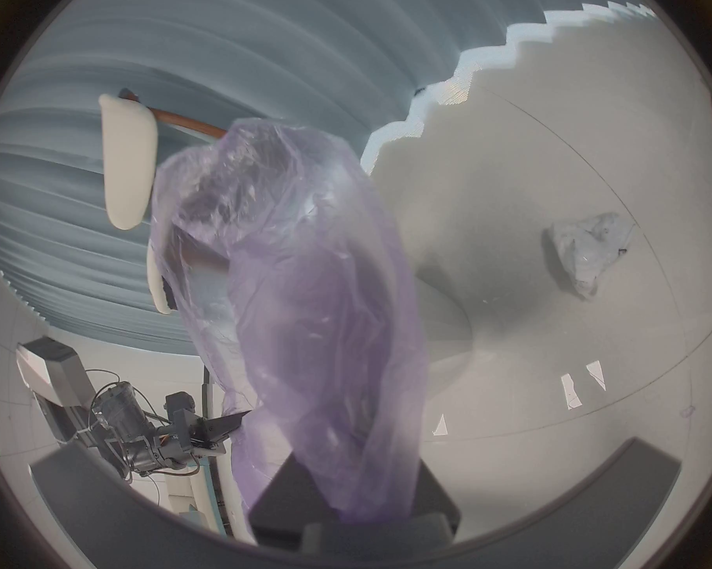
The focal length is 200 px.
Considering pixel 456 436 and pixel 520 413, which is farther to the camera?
pixel 456 436

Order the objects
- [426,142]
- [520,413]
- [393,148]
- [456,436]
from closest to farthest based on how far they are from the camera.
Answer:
[520,413] < [456,436] < [426,142] < [393,148]

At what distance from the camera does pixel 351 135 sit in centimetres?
53.9

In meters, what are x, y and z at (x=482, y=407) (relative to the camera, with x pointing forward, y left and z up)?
(0.248, -0.193, -0.187)

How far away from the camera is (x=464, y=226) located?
0.335 metres

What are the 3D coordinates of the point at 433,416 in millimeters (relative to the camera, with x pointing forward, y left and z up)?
(301, -135, -230)

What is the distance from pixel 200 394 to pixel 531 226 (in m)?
4.195

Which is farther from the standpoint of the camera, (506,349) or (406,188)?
(406,188)

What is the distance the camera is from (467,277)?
0.315 m

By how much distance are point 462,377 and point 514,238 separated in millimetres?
236

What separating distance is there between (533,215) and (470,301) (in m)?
0.175

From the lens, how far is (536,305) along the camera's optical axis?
0.743 feet

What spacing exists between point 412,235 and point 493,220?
0.552 ft

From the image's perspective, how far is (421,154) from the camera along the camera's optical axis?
1.448ft

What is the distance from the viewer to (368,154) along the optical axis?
0.593 meters

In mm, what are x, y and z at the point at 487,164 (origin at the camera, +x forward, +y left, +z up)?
(313, -254, 233)

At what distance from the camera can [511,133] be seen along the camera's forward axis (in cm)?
27.8

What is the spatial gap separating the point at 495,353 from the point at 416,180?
0.399m

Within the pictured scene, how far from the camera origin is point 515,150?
0.893 ft

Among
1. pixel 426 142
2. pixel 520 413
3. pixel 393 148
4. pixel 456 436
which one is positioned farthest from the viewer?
pixel 393 148

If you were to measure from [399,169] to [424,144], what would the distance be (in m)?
0.092

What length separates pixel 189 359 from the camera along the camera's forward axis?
267.8 centimetres

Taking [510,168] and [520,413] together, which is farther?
[510,168]
